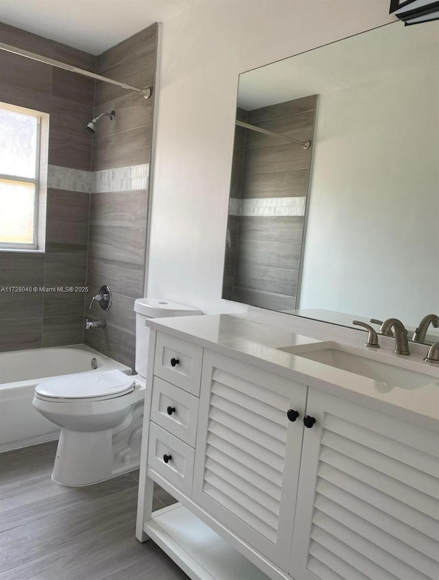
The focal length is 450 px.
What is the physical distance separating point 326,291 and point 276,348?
0.43 m

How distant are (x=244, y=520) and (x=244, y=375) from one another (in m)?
0.42

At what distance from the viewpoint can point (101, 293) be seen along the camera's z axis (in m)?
3.12

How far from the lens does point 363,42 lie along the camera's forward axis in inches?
62.2

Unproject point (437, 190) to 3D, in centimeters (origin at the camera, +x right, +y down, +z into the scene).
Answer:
(67, -30, 138)

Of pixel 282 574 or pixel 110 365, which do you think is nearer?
pixel 282 574

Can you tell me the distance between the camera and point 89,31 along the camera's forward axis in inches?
109

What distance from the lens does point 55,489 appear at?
2078 millimetres

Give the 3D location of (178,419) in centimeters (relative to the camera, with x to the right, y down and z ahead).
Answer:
(-14, 45, 156)

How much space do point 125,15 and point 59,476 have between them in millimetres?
2461

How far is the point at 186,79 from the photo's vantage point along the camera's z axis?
7.82ft

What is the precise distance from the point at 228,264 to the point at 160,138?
97 cm

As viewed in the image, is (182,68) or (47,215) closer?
(182,68)

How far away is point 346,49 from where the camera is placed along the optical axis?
64.5 inches

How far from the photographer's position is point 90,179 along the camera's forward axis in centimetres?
326

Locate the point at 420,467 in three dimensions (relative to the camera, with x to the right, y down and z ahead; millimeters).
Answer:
(408, 359, 909)

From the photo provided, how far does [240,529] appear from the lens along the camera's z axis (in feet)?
4.30

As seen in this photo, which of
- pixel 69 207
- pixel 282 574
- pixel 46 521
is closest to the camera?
pixel 282 574

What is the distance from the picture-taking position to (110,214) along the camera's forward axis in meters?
3.04

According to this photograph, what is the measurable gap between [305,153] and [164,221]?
40.5 inches

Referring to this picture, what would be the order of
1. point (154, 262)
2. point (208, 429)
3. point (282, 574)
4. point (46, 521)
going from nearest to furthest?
1. point (282, 574)
2. point (208, 429)
3. point (46, 521)
4. point (154, 262)

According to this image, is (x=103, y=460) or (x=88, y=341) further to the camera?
(x=88, y=341)

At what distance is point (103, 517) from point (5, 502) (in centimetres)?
44
